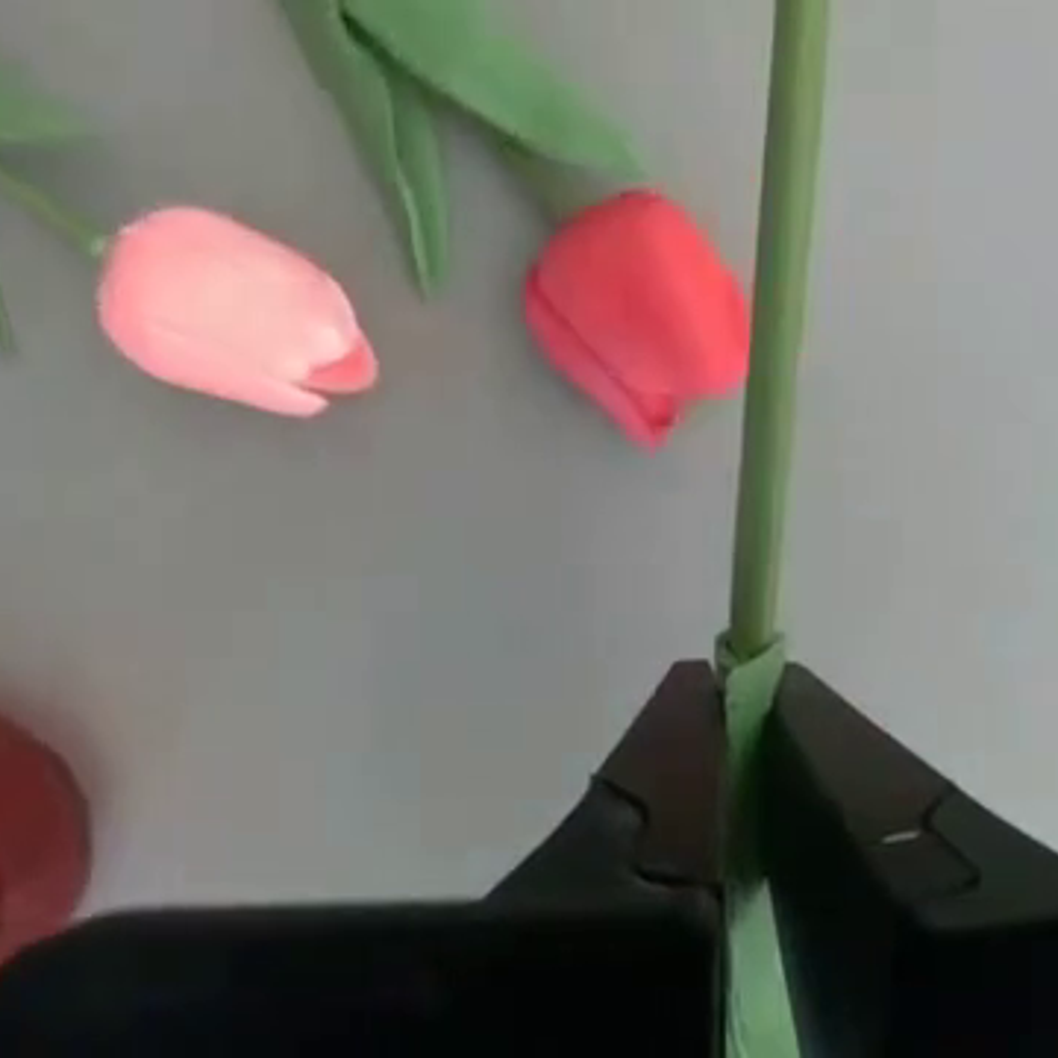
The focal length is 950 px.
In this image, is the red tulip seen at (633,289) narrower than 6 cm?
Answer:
yes
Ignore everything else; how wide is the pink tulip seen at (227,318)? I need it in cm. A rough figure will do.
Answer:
3 cm
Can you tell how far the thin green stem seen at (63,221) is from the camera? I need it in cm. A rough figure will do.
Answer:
18 cm
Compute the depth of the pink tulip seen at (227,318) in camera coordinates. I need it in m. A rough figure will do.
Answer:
0.17 m
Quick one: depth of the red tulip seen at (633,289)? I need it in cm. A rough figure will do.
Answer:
18 cm
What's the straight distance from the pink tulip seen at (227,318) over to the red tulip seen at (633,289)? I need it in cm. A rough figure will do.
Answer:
7 cm
